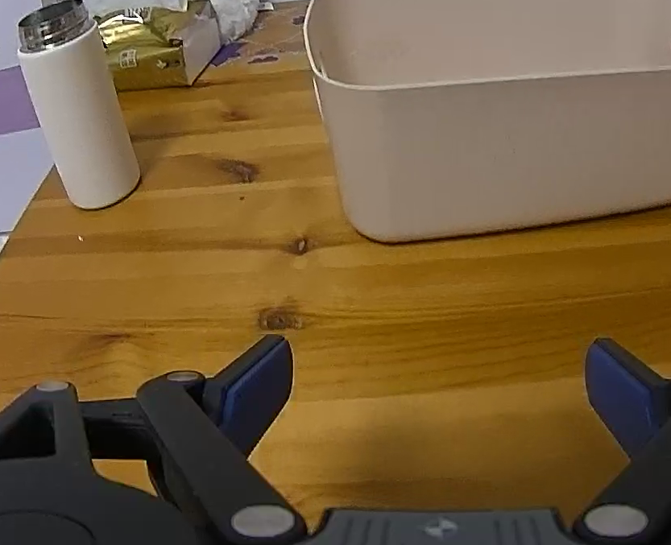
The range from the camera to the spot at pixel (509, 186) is 33.9 centimeters.
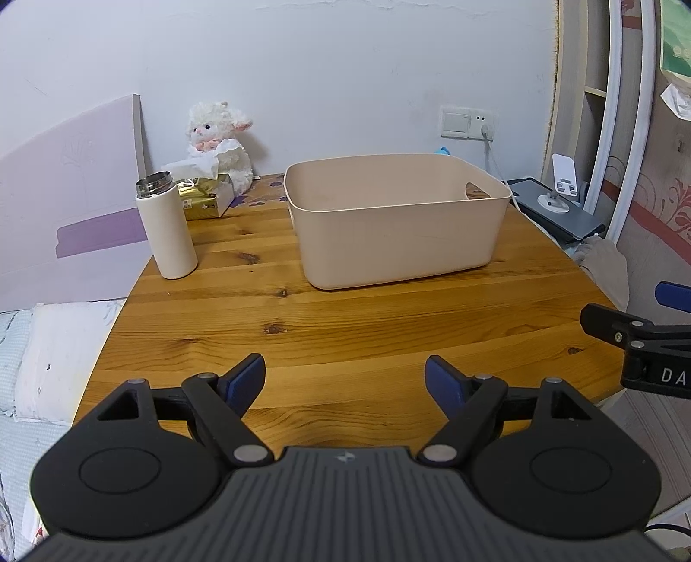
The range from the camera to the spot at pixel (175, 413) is 8.7 centimeters.
